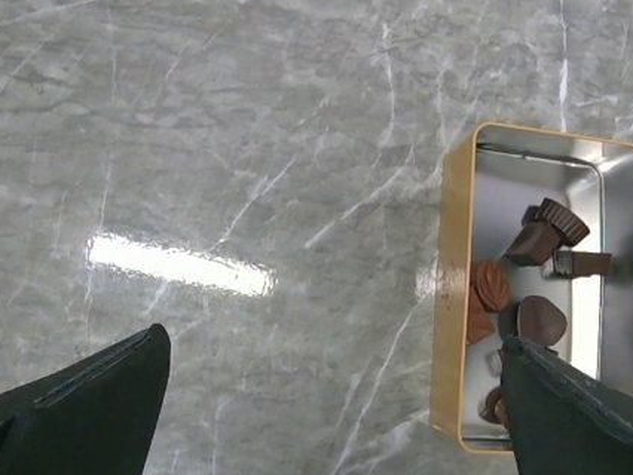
Q1. If the image were cropped to keep only x >= width / 2, would the chocolate at pixel (x=537, y=322) be cut out?
(A) no
(B) yes
A1. A

Q2. In a left-right flipped copy of this image, is the gripper to the right or left of the chocolate at pixel (x=537, y=322)?
(A) right
(B) left
A2. A

